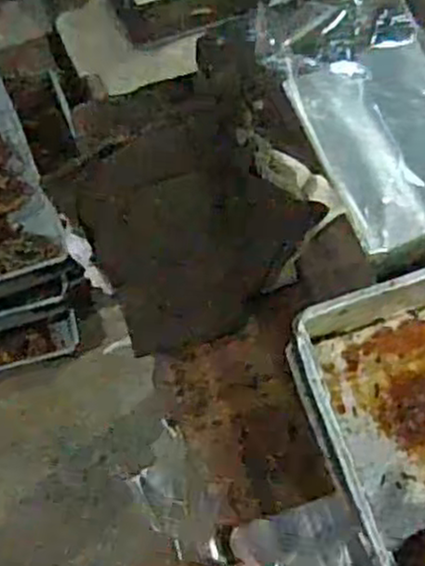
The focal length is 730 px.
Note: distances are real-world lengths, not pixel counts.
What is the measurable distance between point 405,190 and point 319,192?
0.244 feet

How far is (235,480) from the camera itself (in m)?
0.575

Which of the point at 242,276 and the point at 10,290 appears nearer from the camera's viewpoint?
the point at 242,276

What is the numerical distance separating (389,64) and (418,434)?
336 mm

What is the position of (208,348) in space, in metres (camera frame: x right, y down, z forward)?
(-0.003, 0.055, 0.607)

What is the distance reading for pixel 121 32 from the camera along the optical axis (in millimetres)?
1608

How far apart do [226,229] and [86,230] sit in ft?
0.402

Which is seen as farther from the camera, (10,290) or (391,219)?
(10,290)

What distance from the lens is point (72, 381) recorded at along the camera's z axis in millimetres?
1465

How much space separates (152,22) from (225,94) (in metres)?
1.000

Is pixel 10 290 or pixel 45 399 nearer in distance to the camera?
pixel 10 290

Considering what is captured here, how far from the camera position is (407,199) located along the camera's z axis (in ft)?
2.095

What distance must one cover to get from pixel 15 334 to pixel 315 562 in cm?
96.3

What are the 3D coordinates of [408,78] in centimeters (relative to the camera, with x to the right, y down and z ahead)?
(17.4, -18.1, 67.6)

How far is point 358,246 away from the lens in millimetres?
626

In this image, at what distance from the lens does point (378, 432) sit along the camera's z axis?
546 millimetres

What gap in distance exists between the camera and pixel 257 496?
0.574 metres

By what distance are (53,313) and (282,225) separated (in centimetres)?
85.4

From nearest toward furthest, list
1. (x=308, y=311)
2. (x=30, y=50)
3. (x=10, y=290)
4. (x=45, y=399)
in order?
(x=308, y=311) → (x=10, y=290) → (x=45, y=399) → (x=30, y=50)

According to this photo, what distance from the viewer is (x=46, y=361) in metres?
1.438

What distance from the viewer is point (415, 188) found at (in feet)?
2.100

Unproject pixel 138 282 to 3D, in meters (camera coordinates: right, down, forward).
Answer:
(-0.063, 0.000, 0.620)

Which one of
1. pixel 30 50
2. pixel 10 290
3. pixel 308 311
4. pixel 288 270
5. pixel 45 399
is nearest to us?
pixel 308 311
